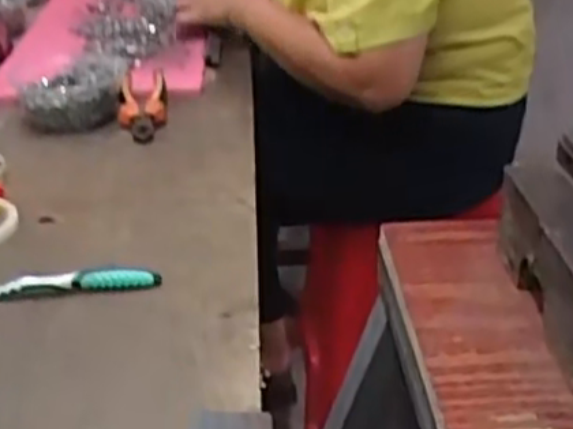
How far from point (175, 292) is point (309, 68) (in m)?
0.55

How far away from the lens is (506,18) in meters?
1.25

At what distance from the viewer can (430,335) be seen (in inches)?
27.44

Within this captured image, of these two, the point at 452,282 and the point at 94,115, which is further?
the point at 94,115

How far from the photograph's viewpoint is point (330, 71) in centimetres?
115.8

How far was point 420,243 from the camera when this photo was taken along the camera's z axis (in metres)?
0.82

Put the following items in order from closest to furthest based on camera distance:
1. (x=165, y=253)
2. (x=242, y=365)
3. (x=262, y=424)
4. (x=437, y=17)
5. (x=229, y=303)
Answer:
1. (x=262, y=424)
2. (x=242, y=365)
3. (x=229, y=303)
4. (x=165, y=253)
5. (x=437, y=17)

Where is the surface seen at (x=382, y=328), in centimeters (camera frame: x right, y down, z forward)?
(9.1, 11.0, 86.8)

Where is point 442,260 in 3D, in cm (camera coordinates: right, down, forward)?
(13.5, 4.0, 79.5)

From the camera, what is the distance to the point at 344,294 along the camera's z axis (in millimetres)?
1435

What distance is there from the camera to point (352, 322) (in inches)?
55.98

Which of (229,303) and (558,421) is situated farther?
(229,303)

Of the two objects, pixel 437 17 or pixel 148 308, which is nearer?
pixel 148 308

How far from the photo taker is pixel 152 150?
3.015 feet

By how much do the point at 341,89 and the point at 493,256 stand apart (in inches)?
17.40

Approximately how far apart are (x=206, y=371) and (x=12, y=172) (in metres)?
0.39

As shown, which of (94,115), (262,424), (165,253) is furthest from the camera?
(94,115)

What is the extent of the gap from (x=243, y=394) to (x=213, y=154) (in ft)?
1.27

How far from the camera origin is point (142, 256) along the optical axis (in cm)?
74.1

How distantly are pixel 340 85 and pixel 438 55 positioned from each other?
13.9cm

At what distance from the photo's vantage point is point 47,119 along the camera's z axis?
97.5 centimetres

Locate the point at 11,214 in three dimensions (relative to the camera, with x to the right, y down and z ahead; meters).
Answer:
(-0.253, 0.000, 0.790)

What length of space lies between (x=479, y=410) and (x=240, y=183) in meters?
0.33
